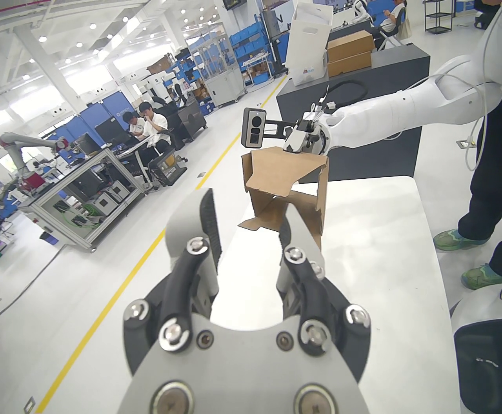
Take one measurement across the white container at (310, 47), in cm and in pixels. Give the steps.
Actual size ≈ 19.8 cm
Edge pixels: (288, 41), (326, 46)
Size in the image = √((326 − 288)² + (46 − 41)²) = 38 px
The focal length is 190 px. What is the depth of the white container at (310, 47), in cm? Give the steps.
Depth = focal length × actual size ÷ size in the image = 190 × 19.8 ÷ 38 = 99.0 cm
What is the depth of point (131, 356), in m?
0.061
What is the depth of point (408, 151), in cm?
108.1
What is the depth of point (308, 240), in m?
0.099
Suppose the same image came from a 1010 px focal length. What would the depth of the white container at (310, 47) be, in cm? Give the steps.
Depth = focal length × actual size ÷ size in the image = 1010 × 19.8 ÷ 38 = 526.3 cm
